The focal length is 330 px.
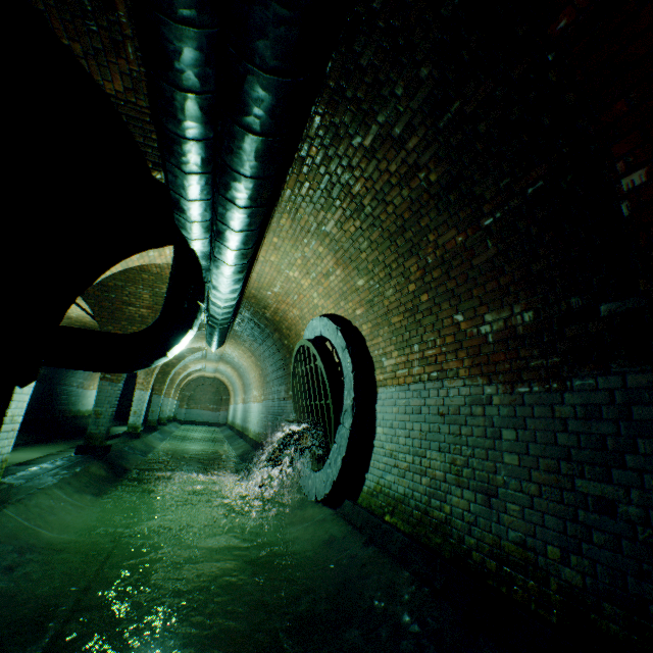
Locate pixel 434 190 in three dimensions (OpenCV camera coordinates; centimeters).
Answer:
(107, -135, 324)

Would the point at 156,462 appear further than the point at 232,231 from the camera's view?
Yes

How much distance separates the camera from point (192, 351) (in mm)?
17547

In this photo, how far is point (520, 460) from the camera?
2523 mm

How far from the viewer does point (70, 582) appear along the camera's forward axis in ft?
10.3

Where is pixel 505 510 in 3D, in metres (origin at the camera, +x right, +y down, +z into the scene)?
(1.41, 1.45, 2.58)

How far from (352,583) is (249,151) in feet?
13.8

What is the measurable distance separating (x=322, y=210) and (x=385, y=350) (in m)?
2.17

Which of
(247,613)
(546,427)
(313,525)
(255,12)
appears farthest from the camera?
(313,525)

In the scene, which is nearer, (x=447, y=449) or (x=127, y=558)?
(x=447, y=449)

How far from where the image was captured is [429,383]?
3.71 metres

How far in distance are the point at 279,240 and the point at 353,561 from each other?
15.8 ft

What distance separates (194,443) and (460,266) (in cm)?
1781

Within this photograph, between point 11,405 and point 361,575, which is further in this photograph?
point 11,405

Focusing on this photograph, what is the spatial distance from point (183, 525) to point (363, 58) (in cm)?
657

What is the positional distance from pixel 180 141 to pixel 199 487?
764 cm

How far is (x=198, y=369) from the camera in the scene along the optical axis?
87.0 ft

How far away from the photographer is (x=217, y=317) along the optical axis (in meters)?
7.59

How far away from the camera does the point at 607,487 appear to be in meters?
1.97

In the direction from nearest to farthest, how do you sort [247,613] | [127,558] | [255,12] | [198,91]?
[255,12], [198,91], [247,613], [127,558]

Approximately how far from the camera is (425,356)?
381 cm

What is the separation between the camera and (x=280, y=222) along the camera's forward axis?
5266mm

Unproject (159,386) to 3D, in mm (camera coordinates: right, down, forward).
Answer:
(-9101, 3256, 17812)
